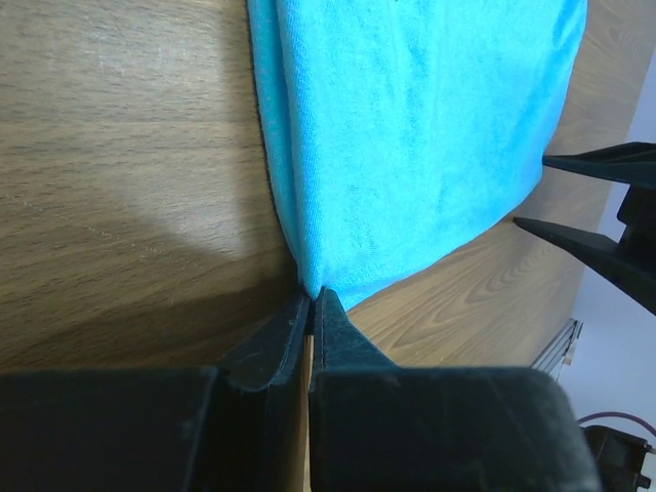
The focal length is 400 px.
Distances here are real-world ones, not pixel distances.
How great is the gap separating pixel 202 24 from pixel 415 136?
0.09 meters

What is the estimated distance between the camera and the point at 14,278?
0.277ft

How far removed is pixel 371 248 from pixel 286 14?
0.09 metres

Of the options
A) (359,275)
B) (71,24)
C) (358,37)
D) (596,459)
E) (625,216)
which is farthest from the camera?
(596,459)

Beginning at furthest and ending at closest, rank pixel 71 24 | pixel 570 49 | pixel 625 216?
pixel 625 216 > pixel 570 49 > pixel 71 24

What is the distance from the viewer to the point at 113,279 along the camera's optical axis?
100 millimetres

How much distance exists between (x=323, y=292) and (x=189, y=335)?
4.4cm

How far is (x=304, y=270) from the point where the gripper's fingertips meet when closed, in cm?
1.6

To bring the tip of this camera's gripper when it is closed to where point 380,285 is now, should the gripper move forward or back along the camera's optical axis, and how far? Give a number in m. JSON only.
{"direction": "forward", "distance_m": 0.020}

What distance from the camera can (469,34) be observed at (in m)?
0.18

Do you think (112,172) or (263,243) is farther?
(263,243)

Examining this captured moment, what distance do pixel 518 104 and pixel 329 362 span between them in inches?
8.53

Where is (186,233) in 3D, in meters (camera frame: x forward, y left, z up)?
(0.111, 0.040, 0.005)

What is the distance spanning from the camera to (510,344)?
1.413 ft

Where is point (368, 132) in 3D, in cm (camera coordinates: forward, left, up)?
(14.3, -1.3, 4.3)

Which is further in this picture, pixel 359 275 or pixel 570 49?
pixel 570 49

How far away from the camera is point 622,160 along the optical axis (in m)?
0.27

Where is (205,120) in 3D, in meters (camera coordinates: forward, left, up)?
(0.105, 0.033, 0.035)

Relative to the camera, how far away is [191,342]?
123 millimetres

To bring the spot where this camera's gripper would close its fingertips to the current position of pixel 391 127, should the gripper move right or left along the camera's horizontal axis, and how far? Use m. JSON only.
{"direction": "right", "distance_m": 0.029}

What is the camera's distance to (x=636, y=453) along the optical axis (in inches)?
16.77

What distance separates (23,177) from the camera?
0.08 m

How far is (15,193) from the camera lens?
8.0 cm

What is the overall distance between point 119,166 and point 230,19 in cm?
4.7

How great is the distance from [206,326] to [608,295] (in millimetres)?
763

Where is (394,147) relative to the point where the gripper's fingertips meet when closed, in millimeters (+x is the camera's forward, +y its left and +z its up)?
(6, -30, 57)

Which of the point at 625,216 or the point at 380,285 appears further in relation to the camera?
the point at 625,216
